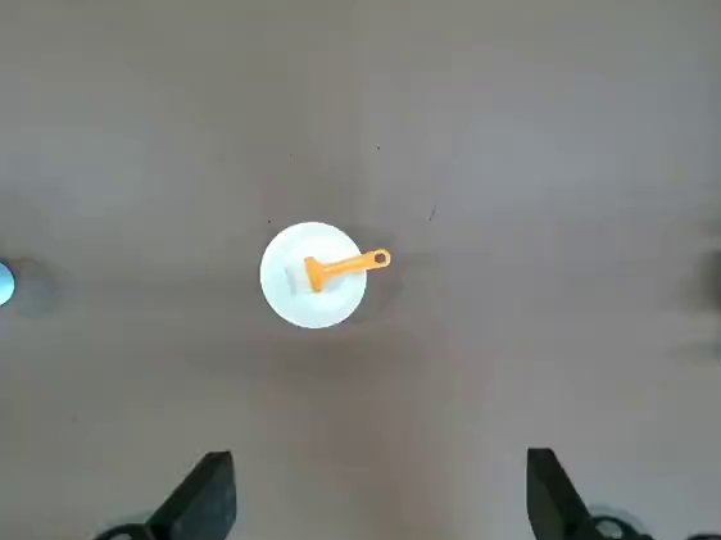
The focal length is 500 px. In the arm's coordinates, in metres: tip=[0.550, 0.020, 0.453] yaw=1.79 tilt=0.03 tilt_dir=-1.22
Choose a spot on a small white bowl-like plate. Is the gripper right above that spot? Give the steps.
Small white bowl-like plate: pixel (309, 309)
Where the gripper would land: (418, 279)
Gap right in the picture: about -0.127 m
Gap up in the picture: about -0.031 m
Picture right, in the arm's axes = (cos(yaw), sin(yaw)) = (cos(1.79), sin(1.79)) = (-0.217, 0.976)
Picture up, in the arm's axes = (-sin(yaw), cos(yaw)) = (-0.976, -0.217)
Move = gap right * picture right + gap up * picture up = -0.127 * (-0.217, 0.976) + (-0.031) * (-0.976, -0.217) = (0.058, -0.117) m
Target = tip + move = (0.550, 0.020) + (0.058, -0.117) = (0.608, -0.097) m
Length of the move = sqrt(0.058^2 + (-0.117)^2) = 0.131 m
Lined up (within 0.02 m)? 0.131 >= 0.02, so no
